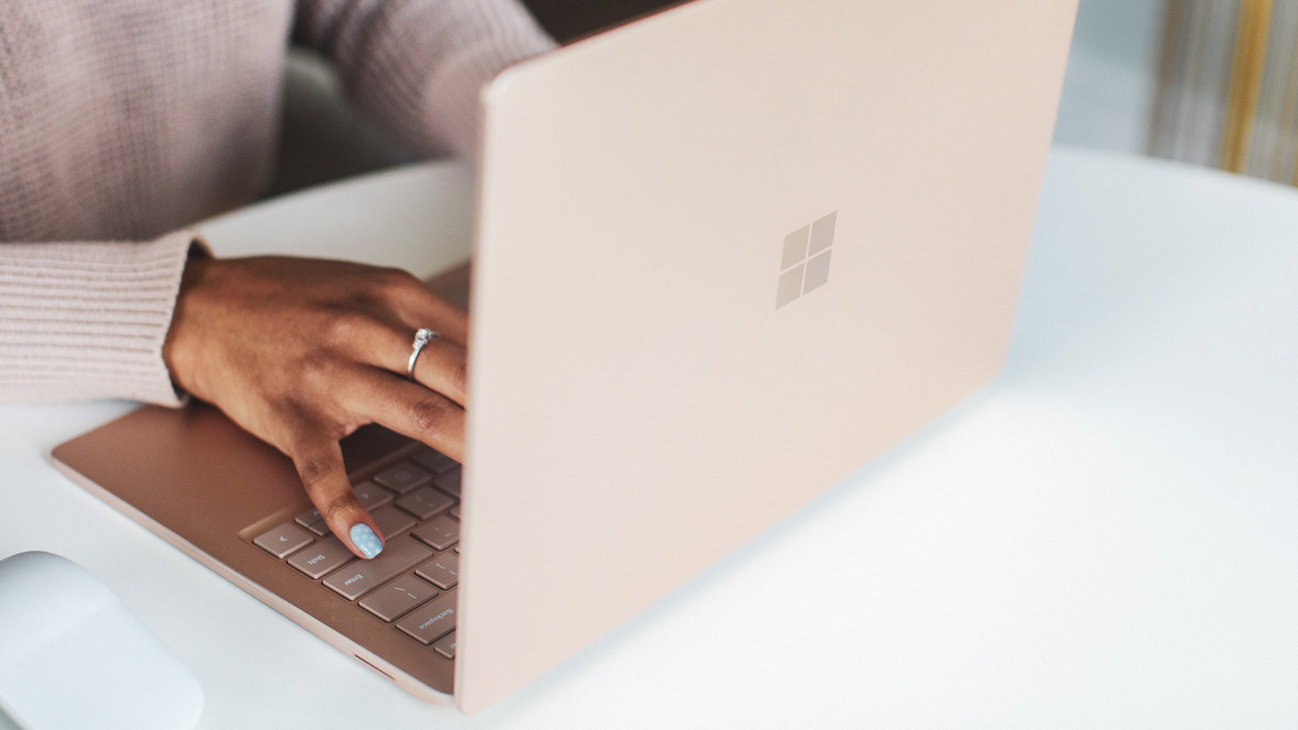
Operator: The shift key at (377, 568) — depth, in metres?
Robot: 0.60 meters
